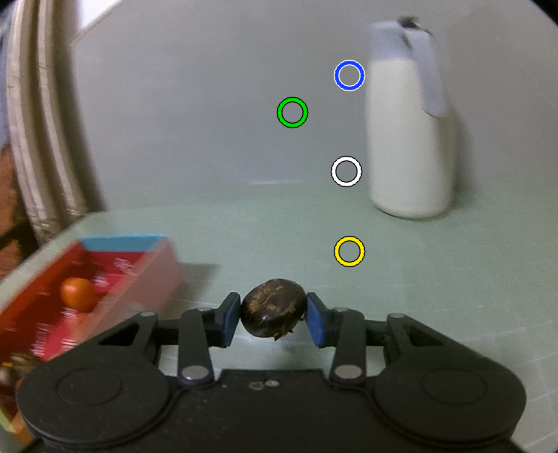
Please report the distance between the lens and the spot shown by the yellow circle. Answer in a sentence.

It's 0.284 metres away.

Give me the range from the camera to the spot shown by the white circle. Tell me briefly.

0.444 metres from the camera.

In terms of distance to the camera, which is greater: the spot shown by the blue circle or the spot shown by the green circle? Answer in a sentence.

The spot shown by the green circle is farther.

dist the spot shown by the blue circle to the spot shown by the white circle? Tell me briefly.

Close to 0.174 metres.

